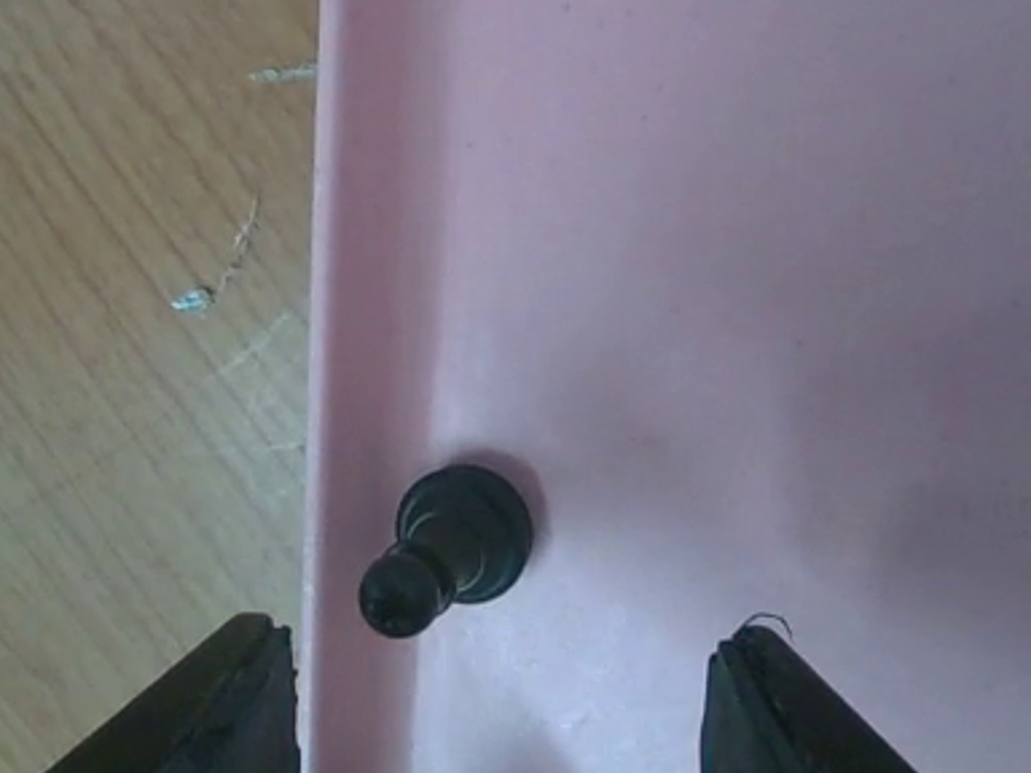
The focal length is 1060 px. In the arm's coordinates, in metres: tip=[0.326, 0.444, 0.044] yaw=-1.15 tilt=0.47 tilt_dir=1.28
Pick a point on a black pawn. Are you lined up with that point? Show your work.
Black pawn: at (463, 524)
Spot straight below the gripper: (588, 582)
Error right in the image ≈ -0.012 m
Error up in the image ≈ 0.007 m
Image right, in the arm's axes = (cos(yaw), sin(yaw)) = (cos(-1.15), sin(-1.15)) = (0.408, -0.913)
Image up, in the arm's axes = (-sin(yaw), cos(yaw)) = (0.913, 0.408)
Move = error right × image right + error up × image up = -0.012 × (0.408, -0.913) + 0.007 × (0.913, 0.408) = (0.001, 0.014) m
Goal = tip + move = (0.326, 0.444) + (0.001, 0.014) = (0.327, 0.458) m
Length of the move = √(0.001² + 0.014²) = 0.014 m
Lined up (within 0.02 m)? 0.014 < 0.02, so yes
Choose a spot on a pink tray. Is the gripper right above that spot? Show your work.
Pink tray: at (839, 87)
Spot straight below the gripper: (588, 582)
Error right in the image ≈ 0.024 m
Error up in the image ≈ 0.054 m
Image right, in the arm's axes = (cos(yaw), sin(yaw)) = (cos(-1.15), sin(-1.15)) = (0.408, -0.913)
Image up, in the arm's axes = (-sin(yaw), cos(yaw)) = (0.913, 0.408)
Move = error right × image right + error up × image up = 0.024 × (0.408, -0.913) + 0.054 × (0.913, 0.408) = (0.059, 0.000) m
Goal = tip + move = (0.326, 0.444) + (0.059, 0.000) = (0.385, 0.444) m
Length of the move = √(0.059² + 0.000²) = 0.059 m
Lined up (within 0.02 m)? 0.059 ≥ 0.02, so no
